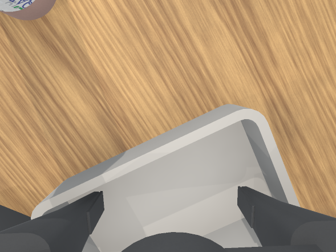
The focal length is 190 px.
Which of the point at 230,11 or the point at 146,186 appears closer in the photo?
the point at 230,11

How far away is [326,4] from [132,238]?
225 mm

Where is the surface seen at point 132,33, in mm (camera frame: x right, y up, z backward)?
(-24, 63, -130)

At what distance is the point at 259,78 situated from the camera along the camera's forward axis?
0.448 feet

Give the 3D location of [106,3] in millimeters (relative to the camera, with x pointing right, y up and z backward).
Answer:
(-40, 81, -126)

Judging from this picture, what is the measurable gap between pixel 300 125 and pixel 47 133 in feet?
0.625

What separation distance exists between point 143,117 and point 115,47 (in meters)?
0.052

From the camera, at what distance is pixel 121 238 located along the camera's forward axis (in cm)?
15.8

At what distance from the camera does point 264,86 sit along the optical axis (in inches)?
5.42

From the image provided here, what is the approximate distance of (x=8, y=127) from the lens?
5.60 inches

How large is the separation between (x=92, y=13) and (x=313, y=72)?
161mm

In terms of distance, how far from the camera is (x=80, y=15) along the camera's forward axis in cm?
12.8

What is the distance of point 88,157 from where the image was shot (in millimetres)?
147

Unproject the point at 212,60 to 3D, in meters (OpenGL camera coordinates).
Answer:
(0.032, 0.046, -0.134)

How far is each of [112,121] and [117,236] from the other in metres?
0.094

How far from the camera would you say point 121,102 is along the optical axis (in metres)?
0.139

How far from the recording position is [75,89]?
137 mm

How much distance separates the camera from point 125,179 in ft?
0.485

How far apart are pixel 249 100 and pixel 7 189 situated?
19.6cm
